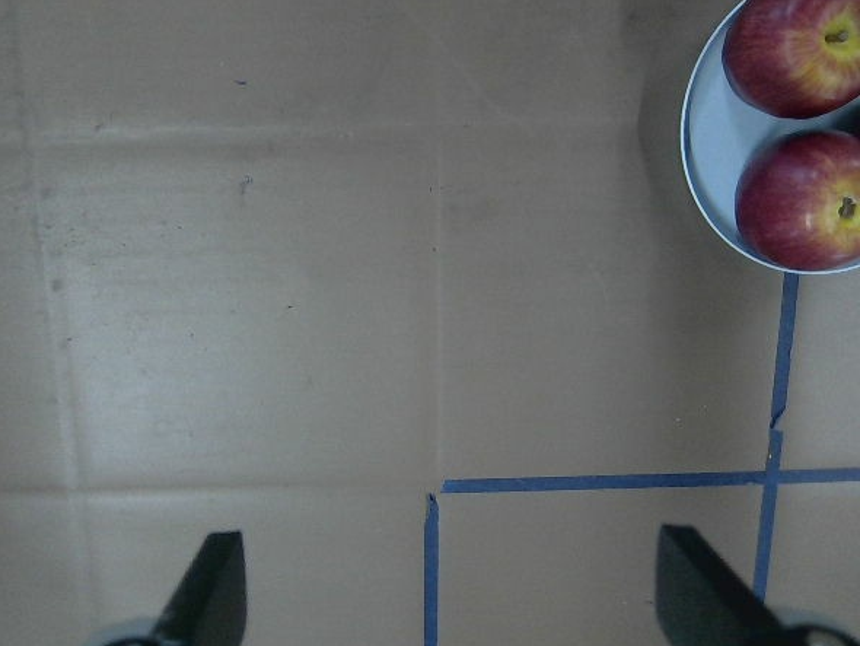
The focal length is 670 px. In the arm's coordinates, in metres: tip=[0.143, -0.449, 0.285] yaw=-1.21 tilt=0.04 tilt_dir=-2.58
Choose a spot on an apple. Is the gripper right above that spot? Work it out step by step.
Apple: at (799, 184)
Spot straight below the gripper: (413, 332)
Error right in the image ≈ 0.211 m
Error up in the image ≈ 0.090 m
Image right, in the arm's axes = (cos(yaw), sin(yaw)) = (cos(-1.21), sin(-1.21)) = (0.353, -0.936)
Image up, in the arm's axes = (-sin(yaw), cos(yaw)) = (0.936, 0.353)
Move = error right × image right + error up × image up = 0.211 × (0.353, -0.936) + 0.090 × (0.936, 0.353) = (0.159, -0.166) m
Goal = tip + move = (0.143, -0.449) + (0.159, -0.166) = (0.302, -0.615) m
Distance to move = √(0.159² + (-0.166)²) = 0.230 m
Lined up (within 0.02 m)? 0.230 ≥ 0.02, so no
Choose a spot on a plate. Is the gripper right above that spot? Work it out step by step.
Plate: at (722, 129)
Spot straight below the gripper: (413, 332)
Error right in the image ≈ 0.192 m
Error up in the image ≈ 0.126 m
Image right, in the arm's axes = (cos(yaw), sin(yaw)) = (cos(-1.21), sin(-1.21)) = (0.353, -0.936)
Image up, in the arm's axes = (-sin(yaw), cos(yaw)) = (0.936, 0.353)
Move = error right × image right + error up × image up = 0.192 × (0.353, -0.936) + 0.126 × (0.936, 0.353) = (0.186, -0.135) m
Goal = tip + move = (0.143, -0.449) + (0.186, -0.135) = (0.329, -0.584) m
Distance to move = √(0.186² + (-0.135)²) = 0.230 m
Lined up (within 0.02 m)? 0.230 ≥ 0.02, so no
